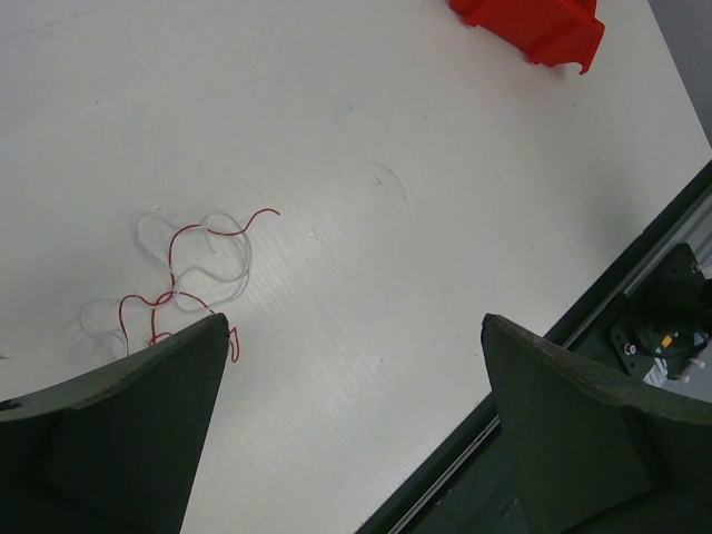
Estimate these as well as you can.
<question>how far till the fingertips are even with the red bin located at x=557, y=32
Use a full sentence.</question>
<answer>Only counting the approach direction, the red bin located at x=557, y=32 is forward of the fingertip plane by 37.8 cm.</answer>
<question>The red bin located at x=557, y=32 right of the gripper?</question>
<answer>yes</answer>
